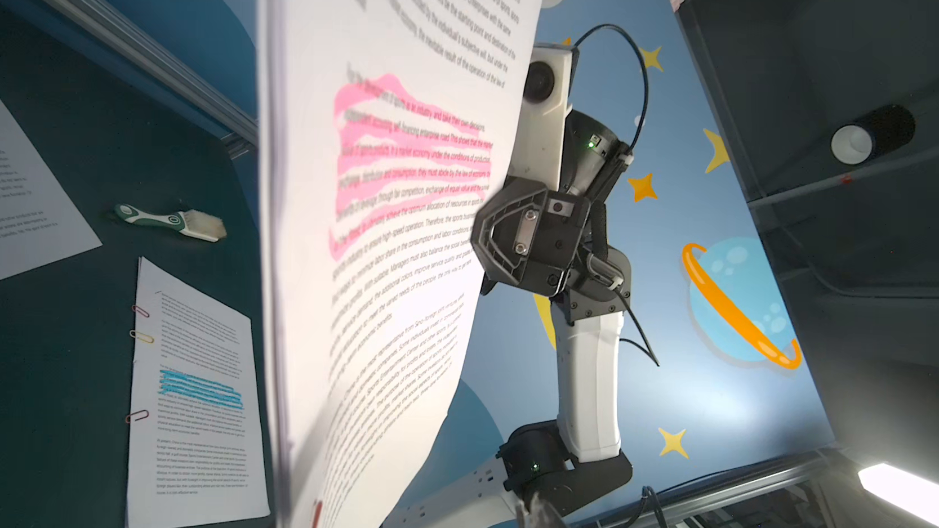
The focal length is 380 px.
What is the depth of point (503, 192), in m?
0.225
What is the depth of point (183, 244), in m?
0.553
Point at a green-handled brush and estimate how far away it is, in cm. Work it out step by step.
Position in the image: (194, 223)
Opposite edges: (115, 206), (225, 231)
Size in the image = √((225 − 115)² + (231 − 206)²) = 113 px
Real size ≈ 16.4 cm
Depth = focal length × real size / size in the image = 380 × 16.4 / 113 = 55.2 cm
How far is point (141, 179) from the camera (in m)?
0.519
